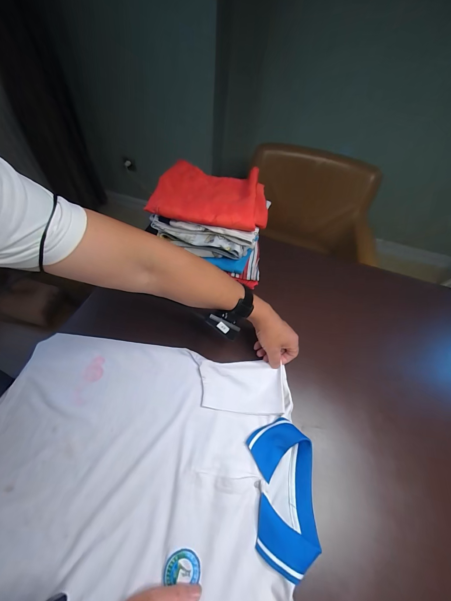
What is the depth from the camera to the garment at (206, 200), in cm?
57.6
